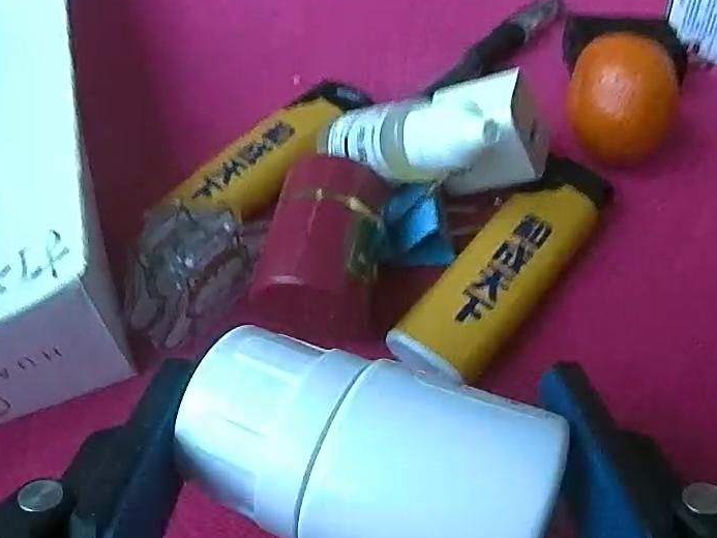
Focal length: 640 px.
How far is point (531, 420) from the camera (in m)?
0.091
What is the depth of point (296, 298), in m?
0.143
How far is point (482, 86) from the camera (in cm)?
17.3
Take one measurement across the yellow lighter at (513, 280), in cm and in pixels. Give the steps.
Physical size ≈ 2.3 cm
Opposite edges: (470, 242), (537, 301)
Size in the image = √((537 - 470)² + (301 - 242)²) = 89 px
